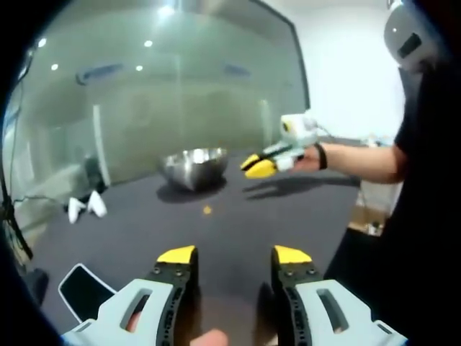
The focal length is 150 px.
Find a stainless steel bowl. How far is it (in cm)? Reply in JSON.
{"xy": [194, 168], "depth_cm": 33.0}
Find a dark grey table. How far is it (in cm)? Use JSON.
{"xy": [238, 217], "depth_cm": 26.8}
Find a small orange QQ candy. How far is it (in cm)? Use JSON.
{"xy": [207, 210], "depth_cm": 30.1}
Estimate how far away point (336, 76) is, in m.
1.079
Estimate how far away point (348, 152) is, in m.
0.299
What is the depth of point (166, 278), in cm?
6.3
